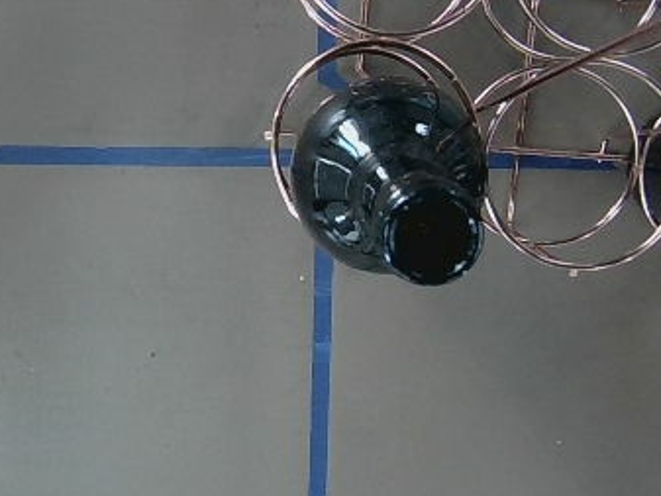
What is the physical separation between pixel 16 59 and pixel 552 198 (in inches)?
11.47

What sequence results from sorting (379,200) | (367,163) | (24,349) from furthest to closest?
(24,349), (367,163), (379,200)

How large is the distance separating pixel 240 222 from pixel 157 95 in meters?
0.08

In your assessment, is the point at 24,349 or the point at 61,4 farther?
the point at 24,349

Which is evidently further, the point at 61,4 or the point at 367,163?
the point at 61,4

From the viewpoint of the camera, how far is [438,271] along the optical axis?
0.771 ft

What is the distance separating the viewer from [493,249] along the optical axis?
492mm

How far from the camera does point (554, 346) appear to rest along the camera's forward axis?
0.50m

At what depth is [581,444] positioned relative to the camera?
51.4 cm

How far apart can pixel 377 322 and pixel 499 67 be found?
15.0 centimetres

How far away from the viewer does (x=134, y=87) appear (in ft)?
1.54

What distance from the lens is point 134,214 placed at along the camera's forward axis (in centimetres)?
48.1

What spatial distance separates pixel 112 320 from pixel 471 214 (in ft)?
1.00

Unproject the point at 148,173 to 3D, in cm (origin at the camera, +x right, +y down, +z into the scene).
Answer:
(-9.7, -4.0, 47.7)

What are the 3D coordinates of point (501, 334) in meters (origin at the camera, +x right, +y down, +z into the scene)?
(0.093, 0.047, 0.501)

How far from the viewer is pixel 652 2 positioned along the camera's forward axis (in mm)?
434

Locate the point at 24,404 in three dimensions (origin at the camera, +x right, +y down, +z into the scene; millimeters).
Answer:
(-169, 87, 496)

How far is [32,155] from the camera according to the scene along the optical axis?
473 millimetres

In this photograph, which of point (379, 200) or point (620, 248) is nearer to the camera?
point (379, 200)

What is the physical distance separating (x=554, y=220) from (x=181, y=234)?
0.20 meters

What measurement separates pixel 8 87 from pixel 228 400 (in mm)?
205

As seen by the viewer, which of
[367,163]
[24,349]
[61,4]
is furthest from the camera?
[24,349]

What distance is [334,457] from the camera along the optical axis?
0.51 metres
